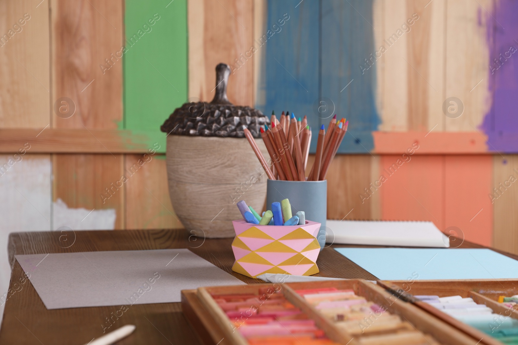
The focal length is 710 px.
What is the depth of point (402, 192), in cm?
159.3
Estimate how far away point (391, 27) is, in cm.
154.7
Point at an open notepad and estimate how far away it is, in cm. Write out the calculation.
Location: (386, 233)
Edges: (327, 231), (448, 237)
Size in the image = sqrt((448 - 327)^2 + (237 - 231)^2) = 121 px
Actual size: about 19.3 cm
Distance from the camera = focal length * actual size / size in the image = 710 * 19.3 / 121 = 113.2 cm
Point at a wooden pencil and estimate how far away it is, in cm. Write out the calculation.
Location: (297, 150)
Edges: (292, 116), (302, 180)
Size in the image = sqrt((302 - 292)^2 + (180 - 116)^2) = 65 px
Actual size: about 9.3 cm
Distance from the camera = focal length * actual size / size in the image = 710 * 9.3 / 65 = 101.6 cm
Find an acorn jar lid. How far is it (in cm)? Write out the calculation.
Location: (215, 114)
Edges: (164, 122), (259, 111)
Size in the image = sqrt((259 - 164)^2 + (122 - 111)^2) = 96 px
Actual size: about 15.0 cm
Distance from the camera = focal length * actual size / size in the image = 710 * 15.0 / 96 = 110.9 cm
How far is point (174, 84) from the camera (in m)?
1.45
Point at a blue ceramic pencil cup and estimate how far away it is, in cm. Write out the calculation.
Location: (302, 200)
Edges: (268, 179), (327, 216)
Size in the image = sqrt((327 - 268)^2 + (216 - 179)^2) = 70 px
Actual size: about 10.0 cm
Distance from the camera = focal length * actual size / size in the image = 710 * 10.0 / 70 = 101.4 cm
